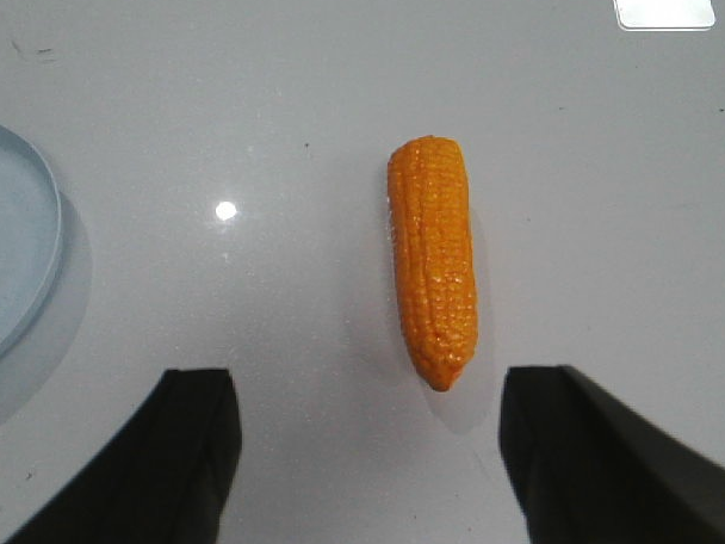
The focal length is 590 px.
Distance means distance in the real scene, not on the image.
[INFO] spatial distance point column 411, row 400 to point column 227, row 4: 307 mm
[INFO] farther object (point column 286, row 12 | point column 261, row 327): Point column 286, row 12
[INFO] lens-to-point column 411, row 400 distance: 301 mm
[INFO] point column 13, row 160 depth estimate: 364 mm
[INFO] 3D distance between point column 515, row 39 and point column 286, row 12: 160 mm
[INFO] camera range to point column 227, row 4: 416 mm
